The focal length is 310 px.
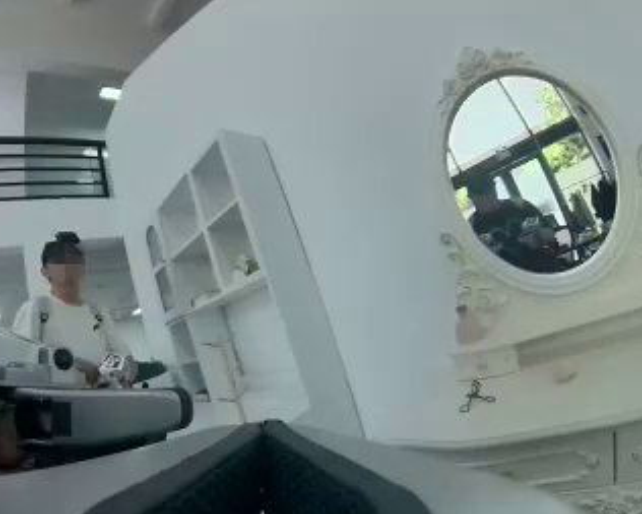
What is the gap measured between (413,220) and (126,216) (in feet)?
8.24

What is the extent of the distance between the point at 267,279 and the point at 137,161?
1966mm

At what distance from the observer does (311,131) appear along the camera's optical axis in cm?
122.1

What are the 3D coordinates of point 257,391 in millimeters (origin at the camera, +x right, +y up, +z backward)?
(-311, -684, -1455)

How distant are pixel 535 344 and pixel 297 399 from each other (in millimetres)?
850

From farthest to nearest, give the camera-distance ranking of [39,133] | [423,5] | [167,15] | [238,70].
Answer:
[167,15] > [39,133] > [238,70] > [423,5]

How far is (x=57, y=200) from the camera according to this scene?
2.35 metres

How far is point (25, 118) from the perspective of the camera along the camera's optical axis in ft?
8.39

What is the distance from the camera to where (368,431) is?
118.2 centimetres

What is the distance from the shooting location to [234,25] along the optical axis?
1.42 m

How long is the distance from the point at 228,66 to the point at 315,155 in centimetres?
82.0

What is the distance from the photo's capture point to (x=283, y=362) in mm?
1443

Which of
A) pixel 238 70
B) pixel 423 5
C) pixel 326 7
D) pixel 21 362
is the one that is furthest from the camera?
pixel 238 70

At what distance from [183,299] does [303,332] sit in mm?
740

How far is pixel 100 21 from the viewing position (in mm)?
3229

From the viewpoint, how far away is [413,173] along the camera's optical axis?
3.252ft

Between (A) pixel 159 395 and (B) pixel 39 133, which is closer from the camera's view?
(A) pixel 159 395

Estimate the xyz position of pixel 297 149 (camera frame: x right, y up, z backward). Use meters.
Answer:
(-0.091, 0.457, -1.275)

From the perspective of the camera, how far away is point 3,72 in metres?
2.32

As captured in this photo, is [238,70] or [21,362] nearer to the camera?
[21,362]

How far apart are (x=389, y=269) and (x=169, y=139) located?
1.72 m

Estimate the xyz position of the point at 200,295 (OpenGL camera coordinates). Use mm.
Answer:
(-601, -193, -1450)

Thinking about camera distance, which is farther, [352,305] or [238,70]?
[238,70]
